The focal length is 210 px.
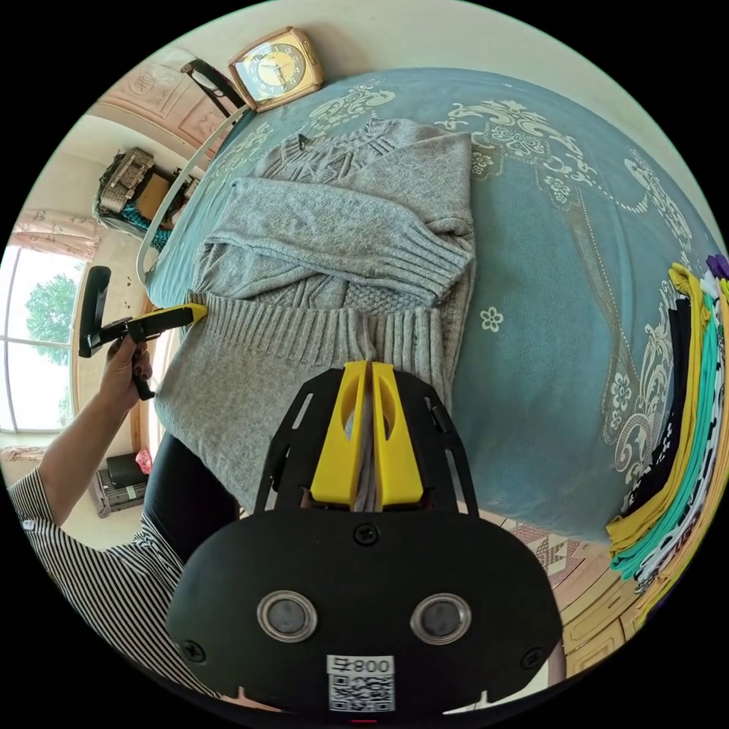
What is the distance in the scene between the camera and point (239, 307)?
21.7 cm

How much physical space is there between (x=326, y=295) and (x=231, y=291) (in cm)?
15.1

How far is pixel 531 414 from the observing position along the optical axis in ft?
0.449

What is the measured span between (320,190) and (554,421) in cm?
33.6

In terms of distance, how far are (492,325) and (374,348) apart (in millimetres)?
99

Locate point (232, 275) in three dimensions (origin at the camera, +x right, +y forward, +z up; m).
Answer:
(-0.189, 0.244, 0.131)

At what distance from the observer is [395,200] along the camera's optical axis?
0.170 metres

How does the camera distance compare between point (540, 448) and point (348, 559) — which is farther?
point (540, 448)

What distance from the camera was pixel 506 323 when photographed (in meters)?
0.150

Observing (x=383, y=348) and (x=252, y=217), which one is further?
(x=252, y=217)

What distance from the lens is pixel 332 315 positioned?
178 millimetres

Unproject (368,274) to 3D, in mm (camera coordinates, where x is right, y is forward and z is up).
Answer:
(1, 169, 80)

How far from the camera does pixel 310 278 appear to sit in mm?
207

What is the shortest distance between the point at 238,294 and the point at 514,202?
334 mm

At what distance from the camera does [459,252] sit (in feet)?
0.451

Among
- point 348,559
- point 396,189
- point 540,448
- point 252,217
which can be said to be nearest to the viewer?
point 348,559

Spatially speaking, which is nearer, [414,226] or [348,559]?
[348,559]

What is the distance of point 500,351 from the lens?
15.0 cm

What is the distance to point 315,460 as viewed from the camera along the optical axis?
6.8 cm

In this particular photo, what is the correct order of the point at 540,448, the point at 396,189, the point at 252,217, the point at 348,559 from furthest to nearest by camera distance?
the point at 252,217 → the point at 396,189 → the point at 540,448 → the point at 348,559

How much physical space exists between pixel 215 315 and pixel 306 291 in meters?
0.140

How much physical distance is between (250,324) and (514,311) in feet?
0.853

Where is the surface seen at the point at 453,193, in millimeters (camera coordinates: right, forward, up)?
(82, 150, 167)
